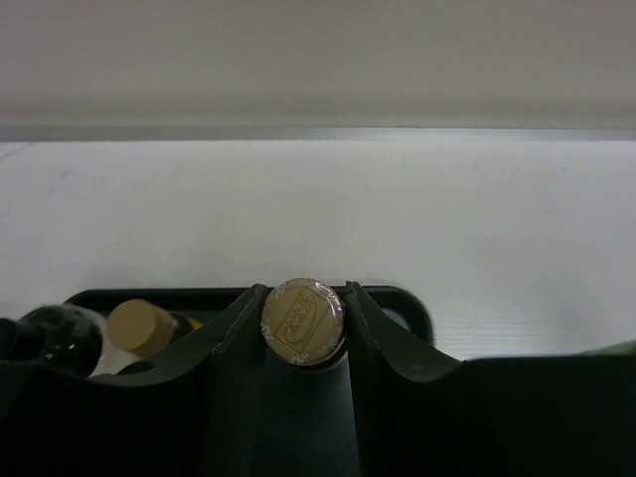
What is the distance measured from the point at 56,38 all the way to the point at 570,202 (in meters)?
0.525

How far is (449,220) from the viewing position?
393mm

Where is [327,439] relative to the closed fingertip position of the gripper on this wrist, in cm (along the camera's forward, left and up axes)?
(16.9, -1.1, -14.3)

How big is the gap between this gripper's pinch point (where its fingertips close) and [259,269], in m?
0.239

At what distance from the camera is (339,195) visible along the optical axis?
41.2 cm

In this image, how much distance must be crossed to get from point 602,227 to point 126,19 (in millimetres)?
485

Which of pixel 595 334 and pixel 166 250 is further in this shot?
pixel 166 250

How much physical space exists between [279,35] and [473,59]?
182mm

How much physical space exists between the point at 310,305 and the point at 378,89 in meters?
0.342

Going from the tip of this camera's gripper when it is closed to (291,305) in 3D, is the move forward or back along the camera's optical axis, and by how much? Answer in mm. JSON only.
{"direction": "back", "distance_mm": 19}

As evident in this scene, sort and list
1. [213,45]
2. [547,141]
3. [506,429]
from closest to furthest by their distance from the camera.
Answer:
1. [506,429]
2. [213,45]
3. [547,141]

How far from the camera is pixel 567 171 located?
0.409 m

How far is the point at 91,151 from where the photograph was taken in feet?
1.496

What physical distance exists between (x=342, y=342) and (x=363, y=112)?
37.2 centimetres

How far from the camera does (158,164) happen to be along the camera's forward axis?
0.442m

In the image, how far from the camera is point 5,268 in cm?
39.9

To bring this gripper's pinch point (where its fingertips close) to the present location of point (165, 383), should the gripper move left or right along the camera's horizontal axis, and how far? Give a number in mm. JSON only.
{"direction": "left", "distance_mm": 18}

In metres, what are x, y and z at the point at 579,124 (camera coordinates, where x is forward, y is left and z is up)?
(0.433, -0.291, 0.131)

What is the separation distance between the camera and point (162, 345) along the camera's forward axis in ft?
0.732

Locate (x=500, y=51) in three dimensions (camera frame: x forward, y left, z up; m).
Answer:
(0.352, -0.165, 0.174)

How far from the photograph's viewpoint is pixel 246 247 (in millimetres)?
393

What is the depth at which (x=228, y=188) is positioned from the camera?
1.390ft

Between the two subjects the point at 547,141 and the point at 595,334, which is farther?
the point at 547,141

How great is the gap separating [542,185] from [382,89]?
0.195 m

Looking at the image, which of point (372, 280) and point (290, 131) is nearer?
point (372, 280)

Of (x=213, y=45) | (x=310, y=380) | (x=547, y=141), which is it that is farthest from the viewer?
(x=547, y=141)

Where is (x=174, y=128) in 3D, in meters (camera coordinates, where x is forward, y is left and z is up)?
(0.464, 0.173, 0.135)
